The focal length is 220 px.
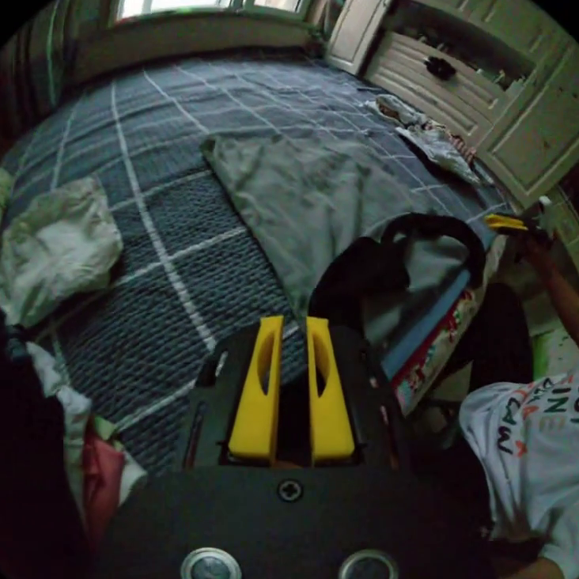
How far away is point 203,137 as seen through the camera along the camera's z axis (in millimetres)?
469

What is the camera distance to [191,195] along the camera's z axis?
0.369 meters

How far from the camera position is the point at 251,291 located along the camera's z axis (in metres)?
0.306

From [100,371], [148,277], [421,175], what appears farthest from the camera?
[421,175]

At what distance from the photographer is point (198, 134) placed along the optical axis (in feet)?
1.549

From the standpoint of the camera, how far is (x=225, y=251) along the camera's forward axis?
330 mm

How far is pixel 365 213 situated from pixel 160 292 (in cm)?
42.1

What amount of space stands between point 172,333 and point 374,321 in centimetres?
28.5

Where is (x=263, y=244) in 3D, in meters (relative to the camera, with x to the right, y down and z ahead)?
(-0.040, -0.071, 0.343)

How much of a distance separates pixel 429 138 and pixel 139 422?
133.1 centimetres

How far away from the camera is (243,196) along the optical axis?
15.21 inches

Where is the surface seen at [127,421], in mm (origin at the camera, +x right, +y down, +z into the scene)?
(-194, 147, 191)

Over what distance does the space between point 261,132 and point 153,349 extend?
23.19 inches

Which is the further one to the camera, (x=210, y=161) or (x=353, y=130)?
(x=353, y=130)

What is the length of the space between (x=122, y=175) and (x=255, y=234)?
0.338m

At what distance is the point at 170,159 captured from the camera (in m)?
0.407

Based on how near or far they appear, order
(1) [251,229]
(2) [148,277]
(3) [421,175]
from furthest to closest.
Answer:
(3) [421,175] → (1) [251,229] → (2) [148,277]

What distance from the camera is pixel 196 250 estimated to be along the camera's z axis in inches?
12.56

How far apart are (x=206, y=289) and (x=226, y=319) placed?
0.052 metres

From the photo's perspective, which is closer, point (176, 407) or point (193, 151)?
point (176, 407)

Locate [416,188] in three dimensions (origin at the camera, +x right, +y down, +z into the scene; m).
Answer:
(0.415, -0.347, 0.637)

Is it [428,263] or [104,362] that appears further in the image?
[428,263]

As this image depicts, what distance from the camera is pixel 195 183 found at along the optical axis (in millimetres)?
385
